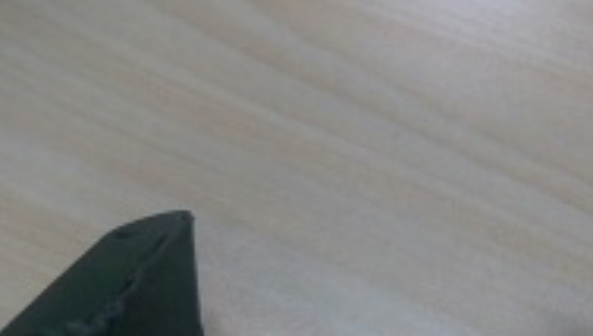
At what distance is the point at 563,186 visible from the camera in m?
0.128

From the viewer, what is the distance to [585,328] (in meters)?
0.113

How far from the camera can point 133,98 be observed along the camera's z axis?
0.452 ft

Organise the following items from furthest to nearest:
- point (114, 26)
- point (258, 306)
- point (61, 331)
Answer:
point (114, 26) > point (258, 306) > point (61, 331)

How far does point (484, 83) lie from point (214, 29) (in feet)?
0.189

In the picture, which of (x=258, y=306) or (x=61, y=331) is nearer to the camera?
(x=61, y=331)

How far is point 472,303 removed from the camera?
0.115 metres

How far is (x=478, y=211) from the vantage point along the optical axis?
12.5 cm

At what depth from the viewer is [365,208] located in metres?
0.125

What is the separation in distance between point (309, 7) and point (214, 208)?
2.07 inches

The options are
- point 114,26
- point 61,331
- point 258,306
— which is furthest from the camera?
point 114,26

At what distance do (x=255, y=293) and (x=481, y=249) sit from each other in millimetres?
41

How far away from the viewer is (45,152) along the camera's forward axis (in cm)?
13.1

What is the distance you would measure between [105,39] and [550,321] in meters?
0.103

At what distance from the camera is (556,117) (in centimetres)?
13.7

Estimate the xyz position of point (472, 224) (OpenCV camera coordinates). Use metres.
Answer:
(0.033, 0.010, 0.123)

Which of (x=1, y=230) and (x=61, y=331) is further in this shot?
(x=1, y=230)

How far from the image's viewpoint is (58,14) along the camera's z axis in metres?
0.149

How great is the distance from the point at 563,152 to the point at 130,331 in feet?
0.312

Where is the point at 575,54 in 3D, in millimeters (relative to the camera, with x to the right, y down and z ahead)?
(62, -25, 146)

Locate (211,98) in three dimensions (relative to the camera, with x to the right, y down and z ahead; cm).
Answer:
(-1.6, -1.3, 13.8)

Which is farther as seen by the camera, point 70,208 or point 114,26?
point 114,26

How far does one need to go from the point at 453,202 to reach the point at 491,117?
2.2 cm
